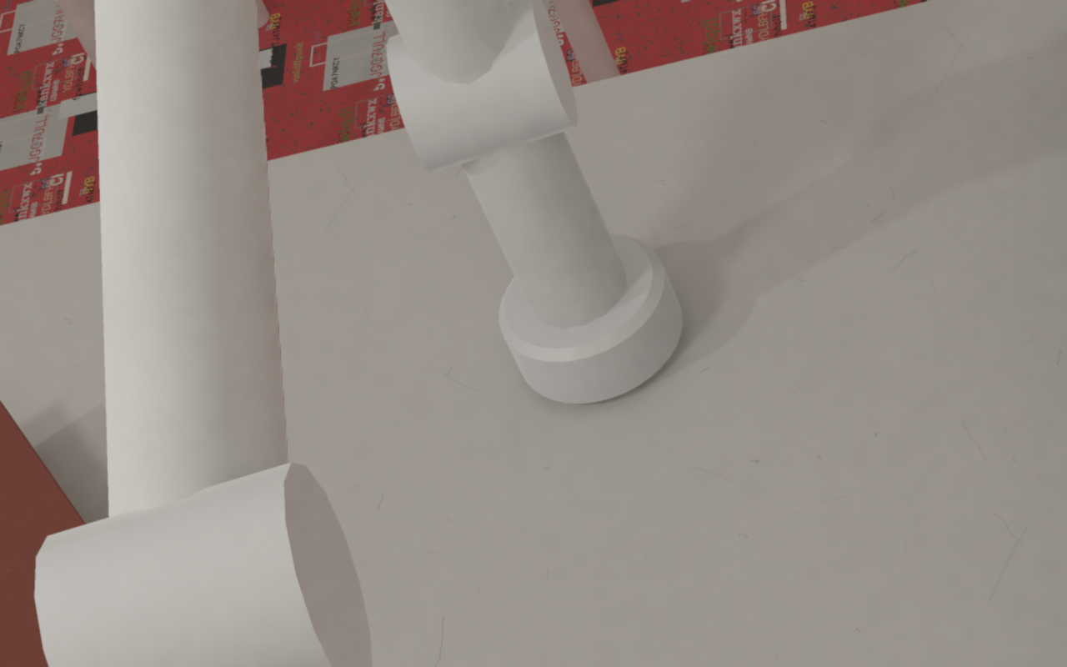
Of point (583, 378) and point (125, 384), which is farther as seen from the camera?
point (583, 378)

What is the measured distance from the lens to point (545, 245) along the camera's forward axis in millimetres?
1357

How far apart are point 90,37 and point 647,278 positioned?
1.371 m

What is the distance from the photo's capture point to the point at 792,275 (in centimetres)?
142.0

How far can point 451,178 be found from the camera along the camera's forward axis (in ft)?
5.050

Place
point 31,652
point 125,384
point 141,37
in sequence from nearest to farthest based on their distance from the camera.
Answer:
point 125,384, point 141,37, point 31,652

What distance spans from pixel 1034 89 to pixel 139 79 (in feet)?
2.238

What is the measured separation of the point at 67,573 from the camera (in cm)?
75.3

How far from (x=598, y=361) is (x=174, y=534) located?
0.644 metres

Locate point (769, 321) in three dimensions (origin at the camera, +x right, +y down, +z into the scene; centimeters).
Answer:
(10.1, -0.5, 140.6)

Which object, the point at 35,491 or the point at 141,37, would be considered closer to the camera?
the point at 141,37

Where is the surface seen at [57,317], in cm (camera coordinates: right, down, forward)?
(-22.7, -0.8, 156.4)

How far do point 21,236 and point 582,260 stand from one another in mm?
369

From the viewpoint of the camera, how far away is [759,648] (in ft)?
4.215

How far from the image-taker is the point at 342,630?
76.2 cm

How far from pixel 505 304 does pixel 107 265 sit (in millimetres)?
595

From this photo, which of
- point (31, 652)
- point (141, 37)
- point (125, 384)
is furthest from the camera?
point (31, 652)

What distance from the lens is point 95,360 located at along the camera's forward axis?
153.3 cm

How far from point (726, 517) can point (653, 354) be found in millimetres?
92

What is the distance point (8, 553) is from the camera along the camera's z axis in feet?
4.605

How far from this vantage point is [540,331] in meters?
1.396

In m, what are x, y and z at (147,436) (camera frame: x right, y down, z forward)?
(-0.092, 0.024, 0.779)

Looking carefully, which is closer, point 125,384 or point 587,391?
point 125,384
